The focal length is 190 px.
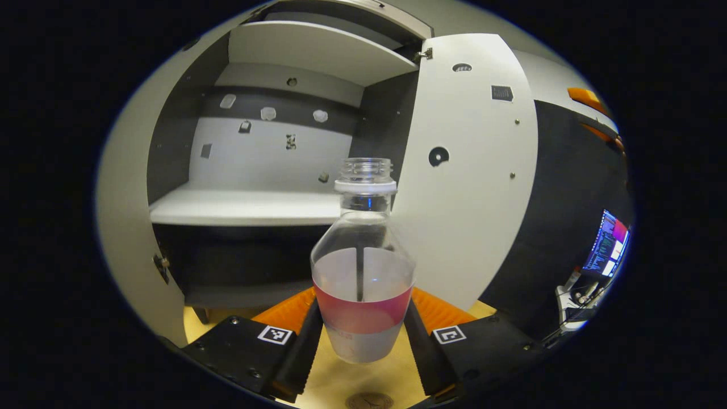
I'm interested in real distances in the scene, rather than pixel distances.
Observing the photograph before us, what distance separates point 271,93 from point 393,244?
0.576 meters

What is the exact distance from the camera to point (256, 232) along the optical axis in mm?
443

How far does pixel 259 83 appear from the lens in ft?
1.150

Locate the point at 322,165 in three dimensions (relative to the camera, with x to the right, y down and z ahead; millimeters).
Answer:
(-129, -156, 572)

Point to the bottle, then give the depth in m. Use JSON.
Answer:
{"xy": [362, 272], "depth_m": 0.083}

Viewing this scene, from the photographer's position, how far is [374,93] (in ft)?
1.591

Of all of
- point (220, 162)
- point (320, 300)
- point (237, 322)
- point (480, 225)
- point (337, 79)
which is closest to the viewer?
point (237, 322)

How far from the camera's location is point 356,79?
474 millimetres

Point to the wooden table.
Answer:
(341,380)

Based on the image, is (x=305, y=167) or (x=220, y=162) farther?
(x=305, y=167)

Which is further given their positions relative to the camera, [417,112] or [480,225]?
[417,112]

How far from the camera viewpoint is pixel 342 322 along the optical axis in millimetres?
89

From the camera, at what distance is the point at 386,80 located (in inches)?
17.24

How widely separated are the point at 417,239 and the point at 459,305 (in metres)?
0.159

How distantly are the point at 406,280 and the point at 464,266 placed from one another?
8.23 inches

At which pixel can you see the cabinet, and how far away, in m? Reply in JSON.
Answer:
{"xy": [243, 207], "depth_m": 0.288}

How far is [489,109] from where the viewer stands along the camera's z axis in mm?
202

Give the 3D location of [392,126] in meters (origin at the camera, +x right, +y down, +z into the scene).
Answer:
(0.077, -0.232, 0.416)

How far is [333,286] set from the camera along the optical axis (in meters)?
0.085

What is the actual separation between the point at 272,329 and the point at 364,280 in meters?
0.059
